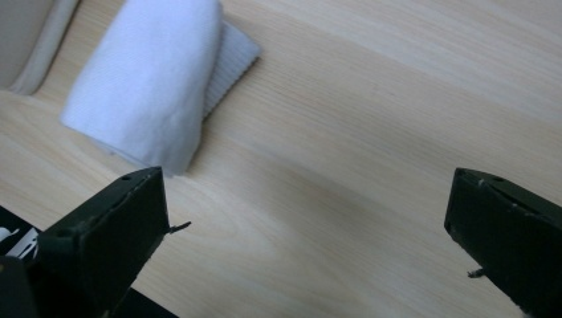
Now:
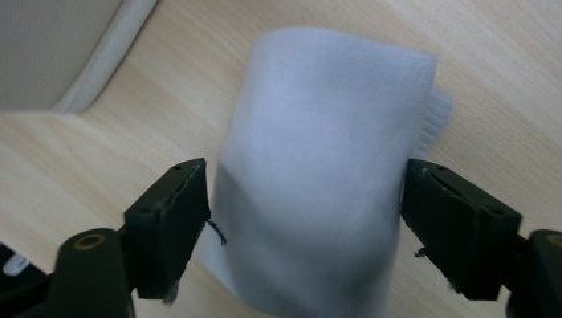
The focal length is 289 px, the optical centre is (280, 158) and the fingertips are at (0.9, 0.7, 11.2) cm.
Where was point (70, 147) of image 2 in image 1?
[28, 119]
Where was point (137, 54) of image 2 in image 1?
[65, 50]
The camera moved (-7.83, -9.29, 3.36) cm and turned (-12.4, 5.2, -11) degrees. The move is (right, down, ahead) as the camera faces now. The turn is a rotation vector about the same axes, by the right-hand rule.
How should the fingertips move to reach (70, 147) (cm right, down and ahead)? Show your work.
Same point in image 1: (28, 119)
Lens distortion: small
Without the rotation = (28, 119) rotated by (12.4, -5.2, 11) degrees = (-24, -15)
Parallax in y = -15 - 147 = -162 px
Pixels from centre = -15 - 158 = -173 px
Depth = (focal length · move down - pixels from centre · move ahead) / parallax = (289 · (-9.29) - (-173) · 3.36) / (-162) = (-2684.81 - (-581.28)) / (-162) = -2103.53 / (-162) = 13.0 cm
Right of the camera = (x - centre x) · depth / focal length = (70 - 280) · 13.0 / 289 = -9.4 cm
Down from the camera = (y - centre y) · depth / focal length = (147 - 158) · 13.0 / 289 = -0.5 cm
Offset = (right, down, depth) - fingertips = (-9.4, -0.5, 13.0) - (0.9, 0.7, 11.2) = (-10.3, -1.2, 1.8) cm
Between the fingers? no
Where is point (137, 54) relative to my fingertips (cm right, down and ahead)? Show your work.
Same point in image 1: (65, 50)
Lens distortion: small
Without the rotation = (65, 50) rotated by (12.4, -5.2, 11) degrees = (24, -95)
Parallax in y = -95 - 54 = -149 px
Pixels from centre = -95 - 158 = -253 px
Depth = (focal length · move down - pixels from centre · move ahead) / parallax = (289 · (-9.29) - (-253) · 3.36) / (-149) = (-2684.81 - (-850.08)) / (-149) = -1834.73 / (-149) = 12.3 cm
Right of the camera = (x - centre x) · depth / focal length = (137 - 280) · 12.3 / 289 = -6.1 cm
Down from the camera = (y - centre y) · depth / focal length = (54 - 158) · 12.3 / 289 = -4.4 cm
Offset = (right, down, depth) - fingertips = (-6.1, -4.4, 12.3) - (0.9, 0.7, 11.2) = (-7.0, -5.1, 1.1) cm
Between the fingers? no
